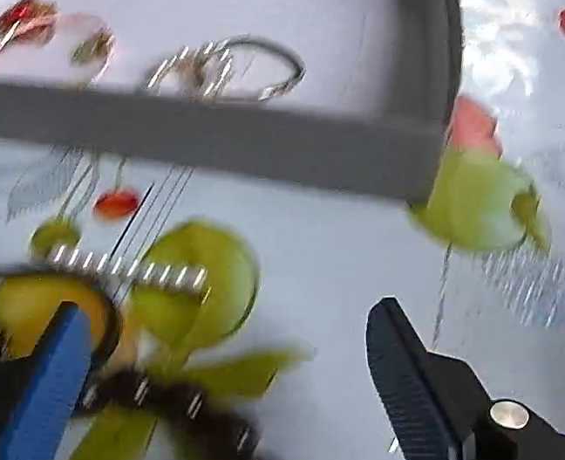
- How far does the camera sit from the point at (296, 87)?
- 0.229 m, roughly.
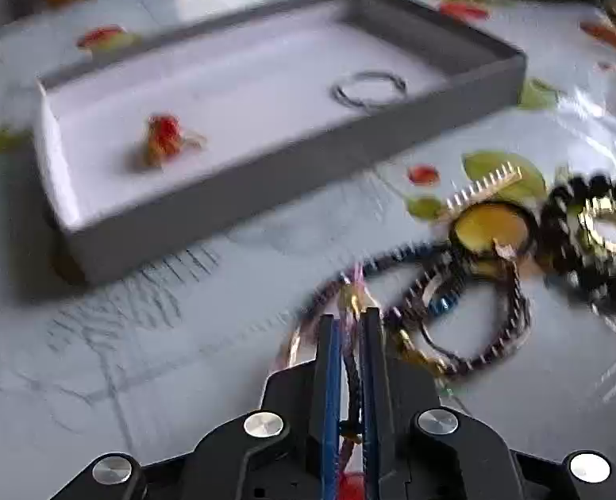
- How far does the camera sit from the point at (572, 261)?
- 0.199 m, roughly.
